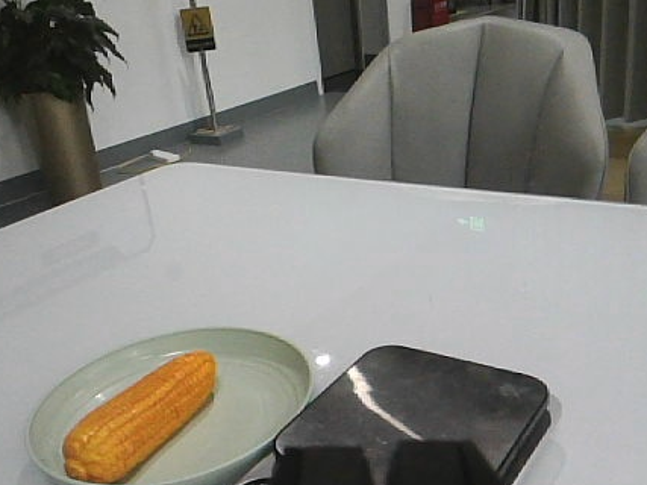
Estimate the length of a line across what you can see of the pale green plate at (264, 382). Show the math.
Physical size: about 19.1 cm
Opposite edges: (32, 458), (310, 372)
Size in the image = sqrt((310 - 32)^2 + (458 - 372)^2) = 291 px
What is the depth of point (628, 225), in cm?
80.9
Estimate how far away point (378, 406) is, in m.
0.474
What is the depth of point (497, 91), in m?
1.207
